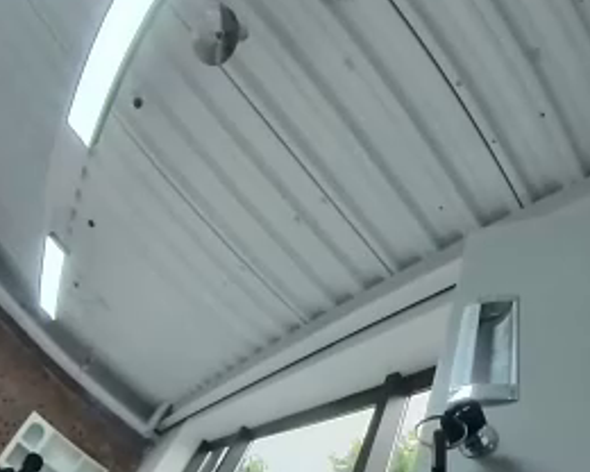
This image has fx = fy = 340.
I'd like to know the distance between pixel 314,150 and pixel 178,448. In metres, please.
About 3.12 meters.
Give me the range from the camera to pixel 178,448. In metres, please.
About 3.16 meters.
From the camera's point of view, which is nearer: pixel 275,414 or pixel 198,423?
Pixel 275,414.
In this picture, how far from the camera is pixel 321,162? In metres, please.
About 1.65 meters.
How far is it from pixel 504,209 over to pixel 366,323? In metres, please.
About 0.87 meters.
If you measured straight from pixel 275,414 to pixel 198,423 with a ruler, what would you get? In metres, please.
About 1.19 meters.
I want to know how far pixel 504,209 is from the camera. In metres, please.
About 1.31 meters.
Give me the depth of pixel 314,150. In metres, please.
About 1.64 meters.
